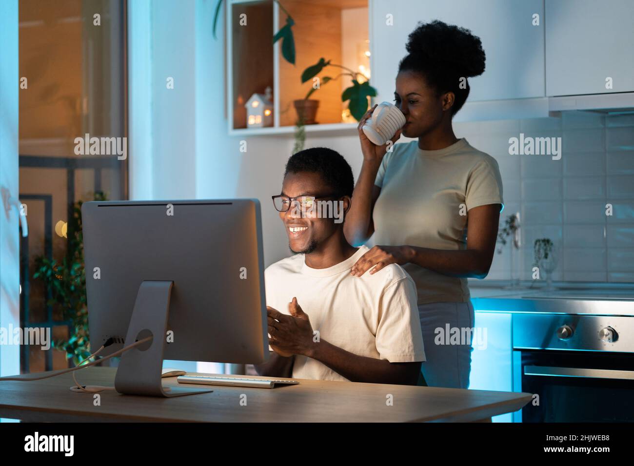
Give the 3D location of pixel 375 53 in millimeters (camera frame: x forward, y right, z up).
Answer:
(3055, 225, 685)

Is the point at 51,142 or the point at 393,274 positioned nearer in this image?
the point at 393,274

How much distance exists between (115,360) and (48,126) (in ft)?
3.29

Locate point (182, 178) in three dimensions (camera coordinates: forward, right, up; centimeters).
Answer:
(350, -59, 24)

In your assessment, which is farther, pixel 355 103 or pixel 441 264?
pixel 355 103

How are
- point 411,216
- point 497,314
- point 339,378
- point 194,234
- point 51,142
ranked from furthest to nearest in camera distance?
point 51,142 > point 497,314 > point 411,216 > point 339,378 > point 194,234

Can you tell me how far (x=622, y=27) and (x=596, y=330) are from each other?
3.31ft

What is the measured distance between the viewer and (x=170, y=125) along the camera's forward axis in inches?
139

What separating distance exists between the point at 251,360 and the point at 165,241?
0.28 m

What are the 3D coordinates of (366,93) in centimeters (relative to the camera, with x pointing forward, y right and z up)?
(317, 20, 55)

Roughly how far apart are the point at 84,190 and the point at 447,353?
1.85 m

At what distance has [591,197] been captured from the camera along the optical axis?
3.12 m

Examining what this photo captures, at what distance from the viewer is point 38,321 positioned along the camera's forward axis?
3016mm

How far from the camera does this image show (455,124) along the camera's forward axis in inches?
128

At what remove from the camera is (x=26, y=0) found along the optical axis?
2.96 meters

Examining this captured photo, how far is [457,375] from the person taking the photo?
211cm

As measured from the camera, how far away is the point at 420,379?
1992mm

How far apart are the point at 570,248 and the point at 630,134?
1.61 ft

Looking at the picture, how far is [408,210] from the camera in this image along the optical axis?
7.31 ft

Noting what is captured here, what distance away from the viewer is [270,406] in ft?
4.71

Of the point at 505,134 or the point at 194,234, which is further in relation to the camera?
the point at 505,134

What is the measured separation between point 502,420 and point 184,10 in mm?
2144

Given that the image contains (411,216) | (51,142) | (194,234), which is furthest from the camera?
(51,142)
